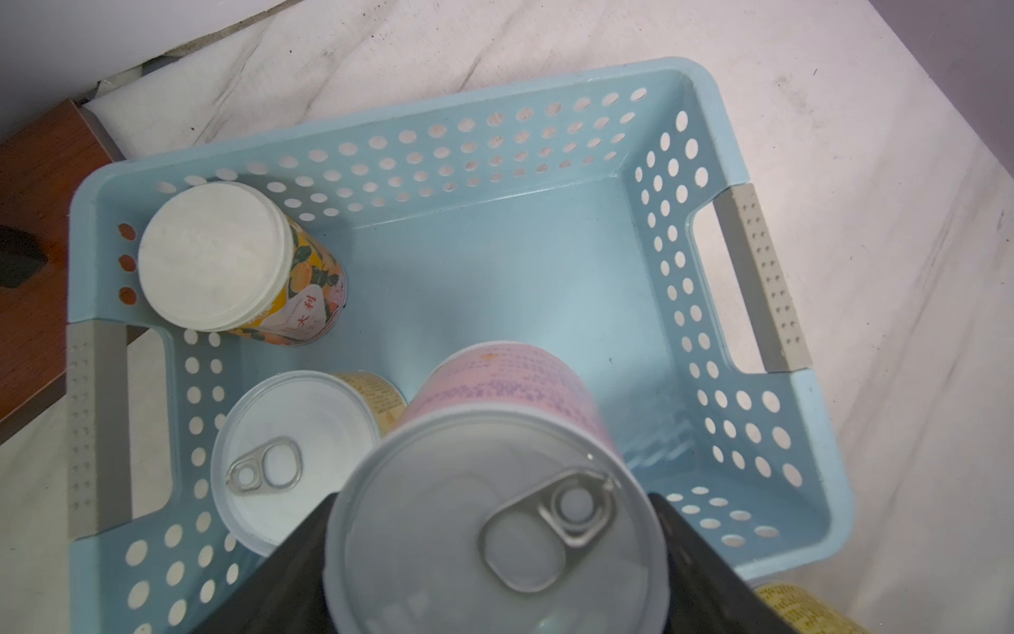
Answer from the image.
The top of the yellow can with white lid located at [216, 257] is 7.7 cm above the floor.
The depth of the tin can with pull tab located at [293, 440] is 16.2 cm.
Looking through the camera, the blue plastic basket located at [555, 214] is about 24.5 cm away.
